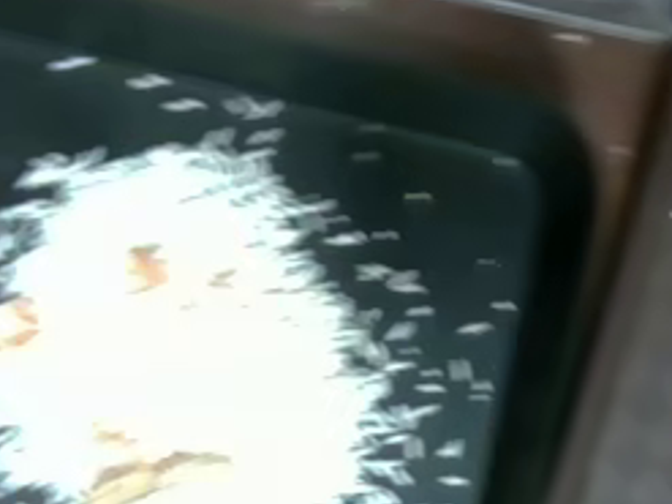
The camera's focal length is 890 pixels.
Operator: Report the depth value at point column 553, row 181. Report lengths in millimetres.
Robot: About 268 mm.
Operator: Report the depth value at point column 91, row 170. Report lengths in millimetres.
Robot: About 275 mm.
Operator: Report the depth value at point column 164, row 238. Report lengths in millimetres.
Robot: About 272 mm.
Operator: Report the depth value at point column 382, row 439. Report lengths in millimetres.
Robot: About 269 mm.
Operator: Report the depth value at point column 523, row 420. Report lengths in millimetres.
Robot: About 263 mm.
